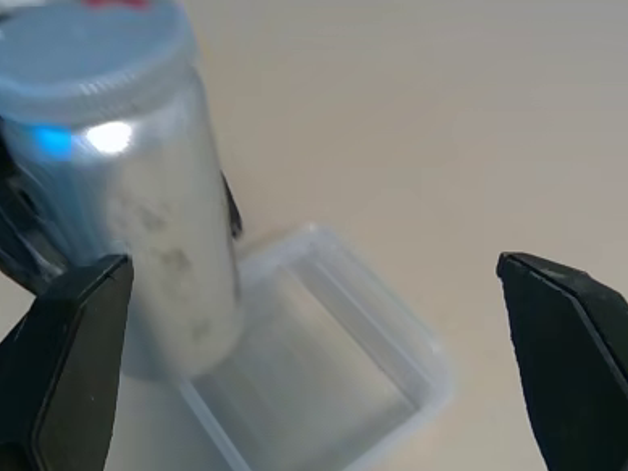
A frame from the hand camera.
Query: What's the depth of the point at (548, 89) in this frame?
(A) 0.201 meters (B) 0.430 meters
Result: (B) 0.430 meters
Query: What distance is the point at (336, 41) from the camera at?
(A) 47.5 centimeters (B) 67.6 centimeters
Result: (A) 47.5 centimeters
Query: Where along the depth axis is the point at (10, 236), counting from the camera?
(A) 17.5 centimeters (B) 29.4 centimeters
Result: (A) 17.5 centimeters
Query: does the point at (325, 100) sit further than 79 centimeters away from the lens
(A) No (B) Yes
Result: (A) No
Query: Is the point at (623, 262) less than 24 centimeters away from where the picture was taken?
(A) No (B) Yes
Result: (A) No
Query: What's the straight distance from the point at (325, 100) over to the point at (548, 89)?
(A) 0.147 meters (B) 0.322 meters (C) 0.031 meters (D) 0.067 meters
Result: (A) 0.147 meters
